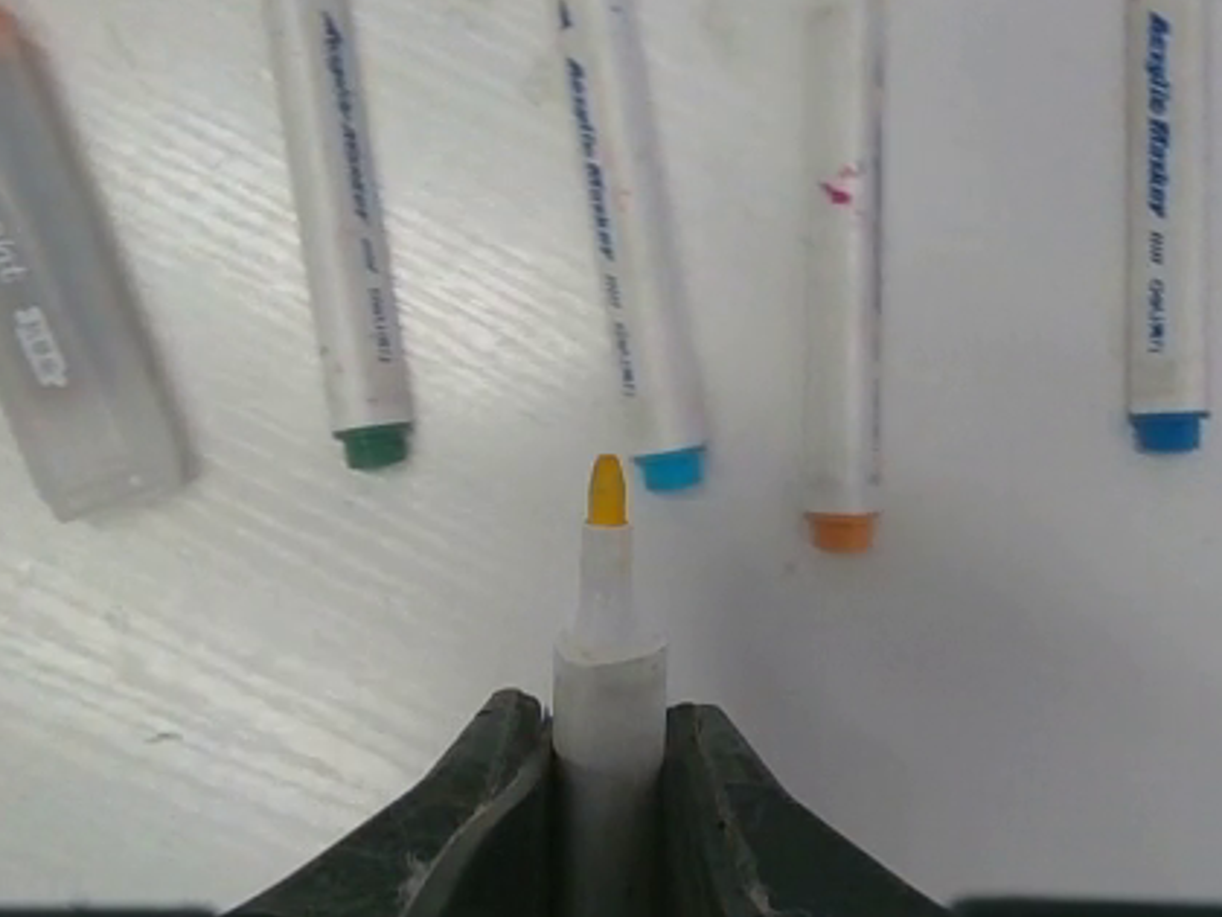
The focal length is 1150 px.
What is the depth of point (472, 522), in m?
0.20
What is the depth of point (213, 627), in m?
0.20
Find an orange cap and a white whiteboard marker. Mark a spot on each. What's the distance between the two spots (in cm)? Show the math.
Orange cap: at (839, 534), depth: about 19.7 cm
White whiteboard marker: at (359, 228), depth: about 18.7 cm
Difference in the image plane: about 9.5 cm
Depth difference = 19.7 - 18.7 = 1.0 cm
Total distance = sqrt(difference in the image plane^2 + depth difference^2) = sqrt(9.5^2 + 1.0^2) = 9.6 cm
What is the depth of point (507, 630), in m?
0.20
